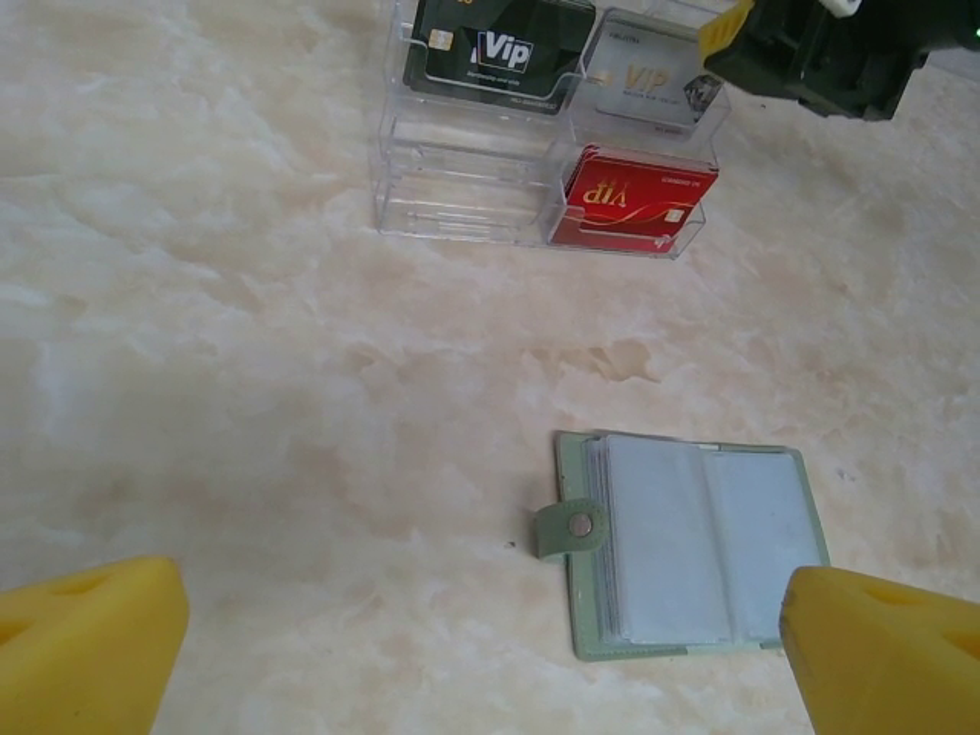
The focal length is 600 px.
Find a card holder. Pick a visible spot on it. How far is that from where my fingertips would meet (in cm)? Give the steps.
Where the fingertips would meet: at (484, 592), depth: about 9.4 cm
Card holder: at (689, 544), depth: about 29.5 cm
Forward = object depth - fingertip depth = 29.5 - 9.4 = 20.1 cm
Right of the fingertips: about 10.3 cm
Down from the fingertips: about 5.0 cm
Distance = sqrt(forward^2 + right^2 + down^2) = sqrt(20.1^2 + 10.3^2 + 5.0^2) = 23.1 cm
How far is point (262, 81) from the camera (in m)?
0.330
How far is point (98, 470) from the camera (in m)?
0.227
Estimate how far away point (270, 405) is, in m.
0.261
